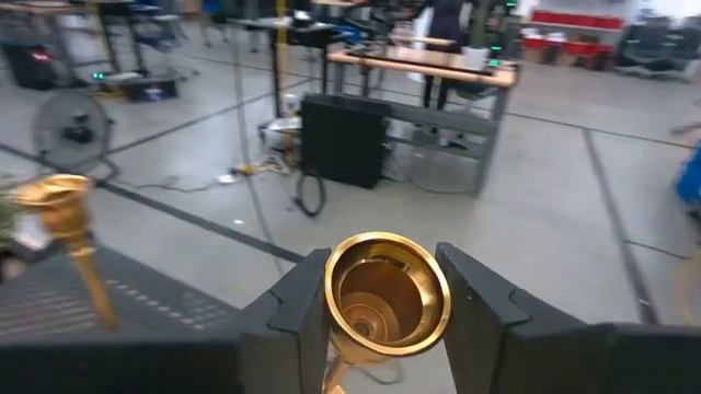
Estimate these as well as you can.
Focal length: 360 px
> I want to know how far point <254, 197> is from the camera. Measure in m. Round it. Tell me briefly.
2.4 meters, roughly.
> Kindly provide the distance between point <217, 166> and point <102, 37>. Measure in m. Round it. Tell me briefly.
They're about 2.6 meters apart.
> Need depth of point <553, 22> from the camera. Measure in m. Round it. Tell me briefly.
It's roughly 5.6 meters from the lens.
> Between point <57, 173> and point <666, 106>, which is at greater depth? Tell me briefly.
Point <666, 106> is more distant.
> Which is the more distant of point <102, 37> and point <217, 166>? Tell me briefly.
Farther: point <102, 37>
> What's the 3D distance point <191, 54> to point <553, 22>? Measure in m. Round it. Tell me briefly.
~5.9 meters
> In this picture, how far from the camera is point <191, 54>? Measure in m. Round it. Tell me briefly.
Somewhere near 5.9 meters.
